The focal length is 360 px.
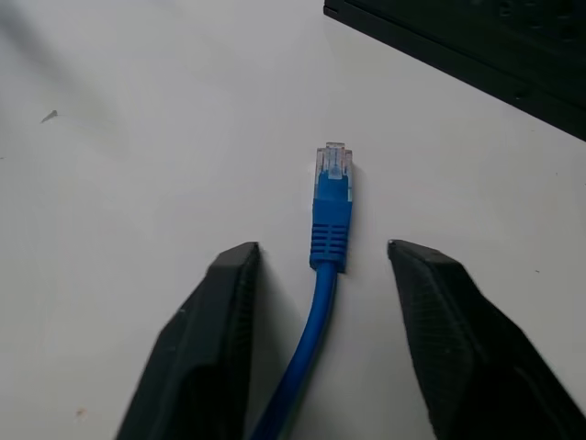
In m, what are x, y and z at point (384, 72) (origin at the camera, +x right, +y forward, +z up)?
(0.039, 0.153, 0.063)

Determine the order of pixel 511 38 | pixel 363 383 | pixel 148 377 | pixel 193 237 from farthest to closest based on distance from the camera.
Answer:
pixel 511 38
pixel 193 237
pixel 363 383
pixel 148 377

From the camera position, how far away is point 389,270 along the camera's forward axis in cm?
10.3

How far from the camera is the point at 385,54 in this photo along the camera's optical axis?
0.160 metres

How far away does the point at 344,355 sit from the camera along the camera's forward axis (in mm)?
90

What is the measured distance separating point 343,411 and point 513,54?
0.136 metres

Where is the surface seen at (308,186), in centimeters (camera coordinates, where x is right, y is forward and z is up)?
(0.5, 11.9, 1.1)

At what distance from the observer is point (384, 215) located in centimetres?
11.4

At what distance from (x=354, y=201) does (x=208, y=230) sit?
0.047 meters

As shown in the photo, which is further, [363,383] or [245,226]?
[245,226]

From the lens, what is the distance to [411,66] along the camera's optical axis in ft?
0.512

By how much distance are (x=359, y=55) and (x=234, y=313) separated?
0.134 meters

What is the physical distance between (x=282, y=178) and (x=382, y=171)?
0.112ft

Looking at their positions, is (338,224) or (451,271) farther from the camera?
(338,224)

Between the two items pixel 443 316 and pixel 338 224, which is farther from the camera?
pixel 338 224

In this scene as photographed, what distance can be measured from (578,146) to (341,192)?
0.099 metres

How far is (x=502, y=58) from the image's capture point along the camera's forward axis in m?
0.137

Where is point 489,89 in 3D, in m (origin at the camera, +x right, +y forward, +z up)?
(0.079, 0.147, 0.053)

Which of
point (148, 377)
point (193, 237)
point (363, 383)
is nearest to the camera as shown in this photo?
point (148, 377)

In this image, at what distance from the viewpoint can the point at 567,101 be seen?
133mm

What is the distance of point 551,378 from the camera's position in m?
0.060

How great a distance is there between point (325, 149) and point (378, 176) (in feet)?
0.066

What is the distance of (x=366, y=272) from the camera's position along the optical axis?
0.102 metres
